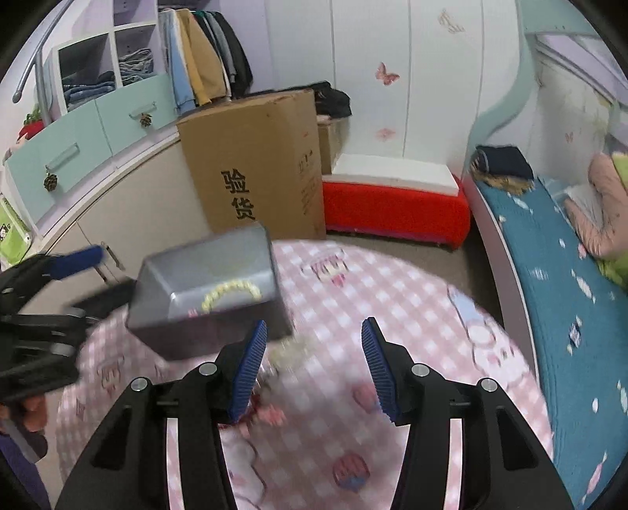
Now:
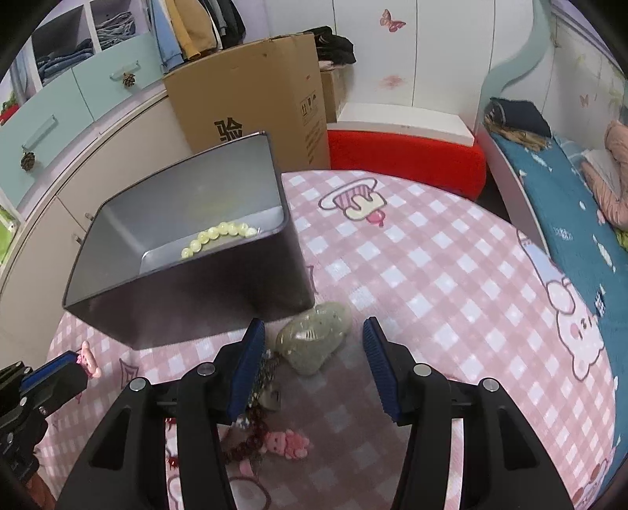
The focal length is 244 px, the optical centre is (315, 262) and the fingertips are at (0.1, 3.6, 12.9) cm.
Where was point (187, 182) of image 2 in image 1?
[209, 252]
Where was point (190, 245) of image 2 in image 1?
[210, 293]
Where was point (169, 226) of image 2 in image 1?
[194, 278]
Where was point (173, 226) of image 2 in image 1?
[197, 278]
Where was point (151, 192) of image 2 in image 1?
[182, 256]
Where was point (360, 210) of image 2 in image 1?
[328, 274]
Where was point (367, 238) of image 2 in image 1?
[330, 295]
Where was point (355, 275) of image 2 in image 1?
[320, 319]
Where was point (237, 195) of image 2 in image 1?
[244, 262]
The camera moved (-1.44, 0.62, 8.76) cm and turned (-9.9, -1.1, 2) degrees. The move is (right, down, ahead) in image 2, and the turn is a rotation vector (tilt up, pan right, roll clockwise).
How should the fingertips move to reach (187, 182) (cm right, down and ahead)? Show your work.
Match in image 1: (209, 252)
Lens distortion: too large to triangulate
Estimated depth ~ 14.9 cm
Right of the camera ~ -9.1 cm
Down from the camera ~ -5.7 cm
From the fingertips = (right, down, depth) - fingertips = (-9.1, -5.7, 14.9) - (0.1, 3.6, 12.9) = (-9.2, -9.3, 2.0) cm
Between the fingers? no
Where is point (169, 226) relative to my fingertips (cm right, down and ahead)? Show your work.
Match in image 1: (194, 278)
Lens distortion: too large to triangulate
Estimated depth ~ 17.4 cm
Right of the camera ~ -12.0 cm
Down from the camera ~ -3.0 cm
From the fingertips = (right, down, depth) - fingertips = (-12.0, -3.0, 17.4) - (0.1, 3.6, 12.9) = (-12.1, -6.6, 4.5) cm
Between the fingers? no
